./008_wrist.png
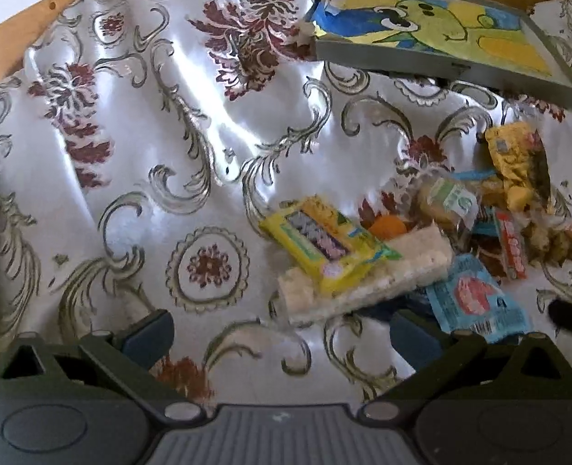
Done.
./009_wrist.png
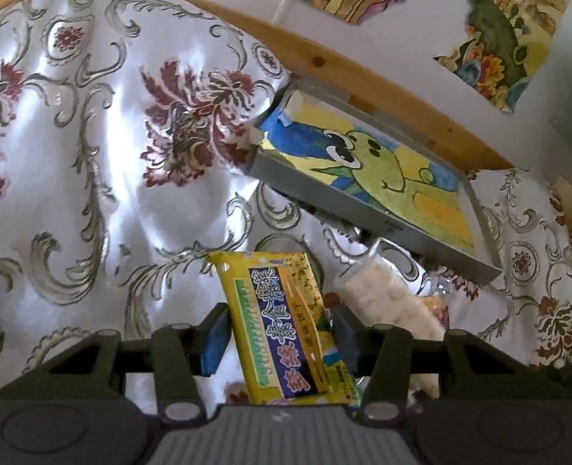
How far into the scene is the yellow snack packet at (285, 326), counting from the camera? 144 mm
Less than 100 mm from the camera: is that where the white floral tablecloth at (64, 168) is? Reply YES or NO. NO
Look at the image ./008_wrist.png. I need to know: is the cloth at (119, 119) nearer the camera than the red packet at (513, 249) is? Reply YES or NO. NO
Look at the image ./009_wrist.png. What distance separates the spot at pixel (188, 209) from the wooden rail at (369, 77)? 423 mm
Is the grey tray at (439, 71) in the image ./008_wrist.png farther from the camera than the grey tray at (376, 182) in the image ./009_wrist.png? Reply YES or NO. NO
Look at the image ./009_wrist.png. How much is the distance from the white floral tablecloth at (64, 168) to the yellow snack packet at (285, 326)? 225 mm
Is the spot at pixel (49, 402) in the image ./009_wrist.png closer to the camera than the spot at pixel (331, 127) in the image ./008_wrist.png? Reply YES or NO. YES
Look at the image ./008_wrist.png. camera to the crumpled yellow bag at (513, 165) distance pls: 290 mm
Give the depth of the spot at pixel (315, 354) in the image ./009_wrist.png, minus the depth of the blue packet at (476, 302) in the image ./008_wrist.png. -71 mm
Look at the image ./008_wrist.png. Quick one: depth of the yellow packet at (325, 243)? 233 mm
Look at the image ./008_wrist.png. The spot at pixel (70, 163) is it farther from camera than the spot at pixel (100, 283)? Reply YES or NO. YES
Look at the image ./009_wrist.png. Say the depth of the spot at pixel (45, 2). 236 mm
